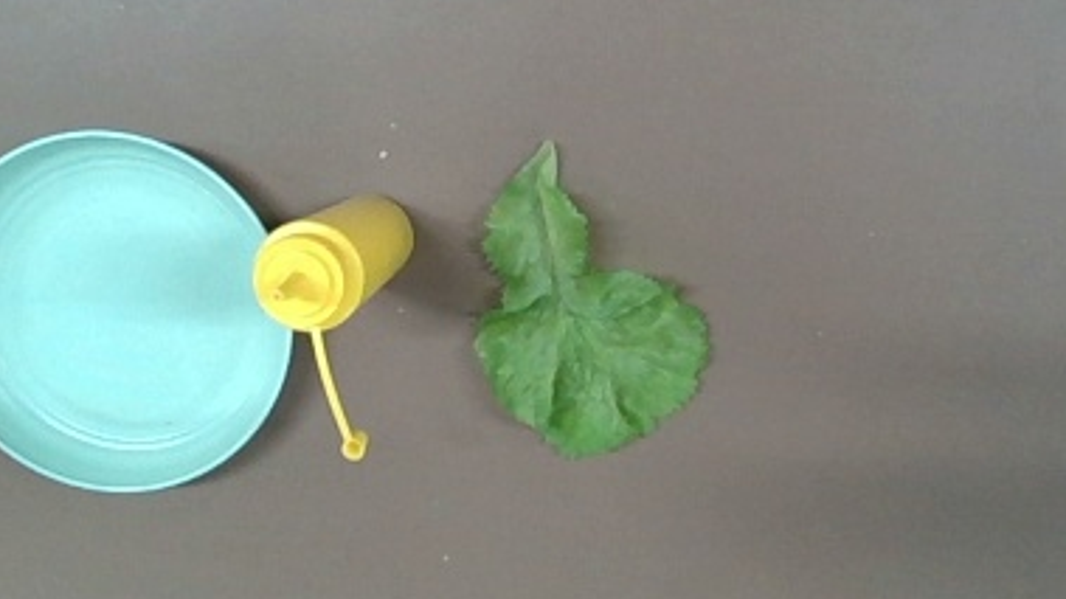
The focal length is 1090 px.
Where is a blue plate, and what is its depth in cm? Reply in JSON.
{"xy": [102, 333], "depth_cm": 60.1}
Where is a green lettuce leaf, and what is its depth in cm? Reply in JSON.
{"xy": [594, 358], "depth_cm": 59.7}
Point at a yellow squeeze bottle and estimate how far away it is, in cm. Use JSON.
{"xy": [327, 262], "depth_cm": 44.7}
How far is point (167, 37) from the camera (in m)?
0.580
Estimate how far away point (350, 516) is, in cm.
62.6
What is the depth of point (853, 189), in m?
0.589
